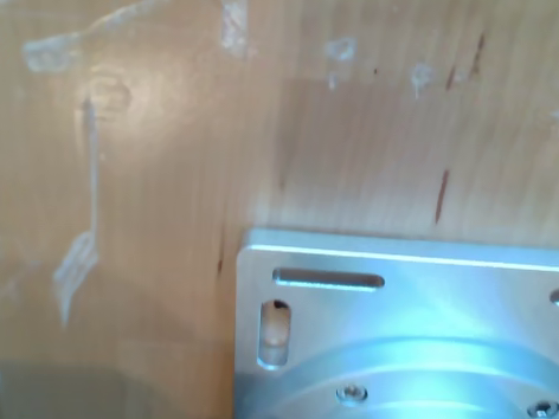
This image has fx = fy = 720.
need distance the spot at (159, 365) to the spot at (230, 73)
Report lengths in cm. -> Around 11.0 centimetres.
From the camera, how far is the spot at (83, 118)? Report lengths in cm. -> Close to 19.0 centimetres.
Where in the image do you see an aluminium base plate, and how far from the camera (in cm)? -> (416, 297), 20.8 centimetres
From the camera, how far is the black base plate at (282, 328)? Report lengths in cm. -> I don't see a black base plate.
